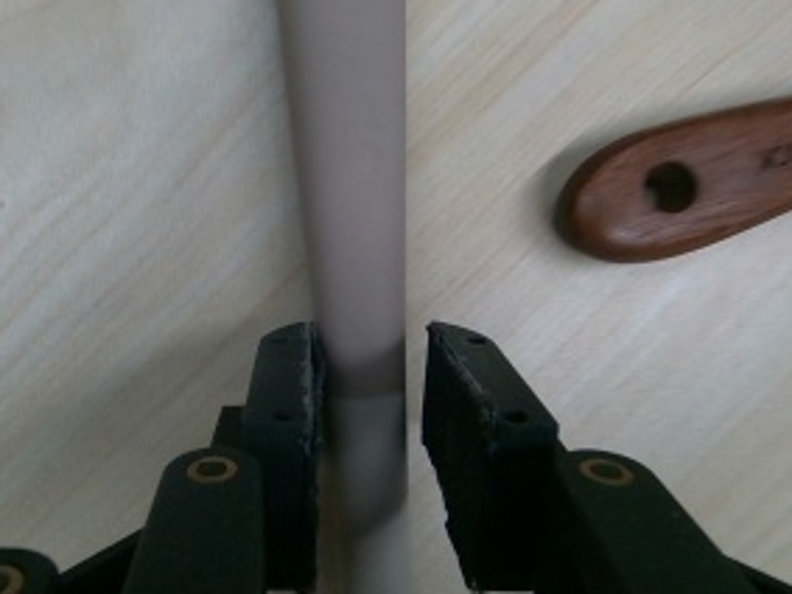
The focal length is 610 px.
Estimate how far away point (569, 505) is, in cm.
6.7
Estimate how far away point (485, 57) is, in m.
0.12
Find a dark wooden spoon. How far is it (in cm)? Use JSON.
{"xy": [709, 175], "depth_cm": 10.7}
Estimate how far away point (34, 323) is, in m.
0.12
